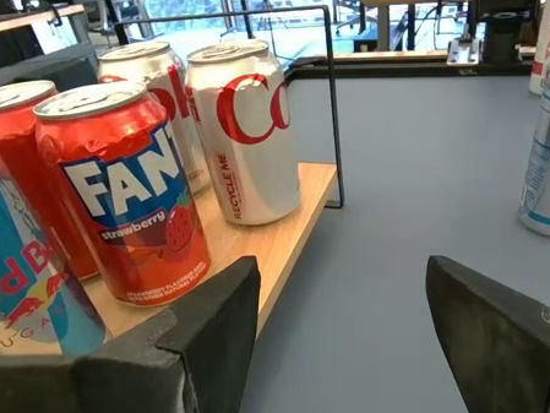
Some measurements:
**What's the distance to the surface at (511, 55) from the camera position?**
Approximately 63.2cm.

**what is distance of the surface at (237, 359) to the camera**
Approximately 8.5cm.

**Next, the distance between the surface at (217, 110) and the surface at (511, 55).**
Approximately 60.7cm.

**Please determine whether the surface at (499, 305) is closer to the camera than the surface at (217, 110). Reply YES or NO.**
YES.

**Along the viewing direction, how far away is the surface at (224, 195)?**
Approximately 29.4cm.

**quick q: the surface at (18, 337) under 10cm from the cam? Reply YES or NO.**
NO.

**The surface at (398, 44) is less than 600cm from camera, true? Reply YES or NO.**
YES.

